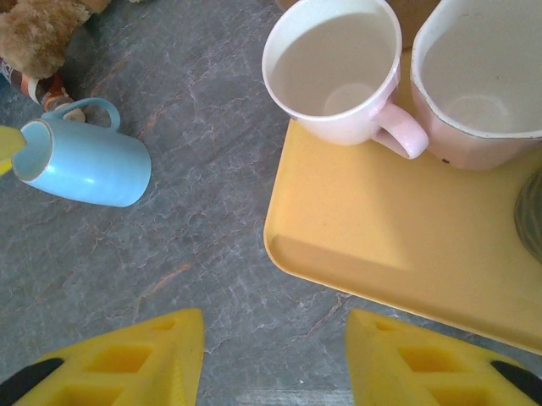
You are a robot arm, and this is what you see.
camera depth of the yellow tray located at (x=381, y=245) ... 263 mm
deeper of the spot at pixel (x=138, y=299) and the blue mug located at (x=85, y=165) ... The spot at pixel (x=138, y=299)
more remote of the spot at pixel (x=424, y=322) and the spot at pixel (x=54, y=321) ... The spot at pixel (x=54, y=321)
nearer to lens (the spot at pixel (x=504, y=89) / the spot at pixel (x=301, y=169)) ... The spot at pixel (x=504, y=89)
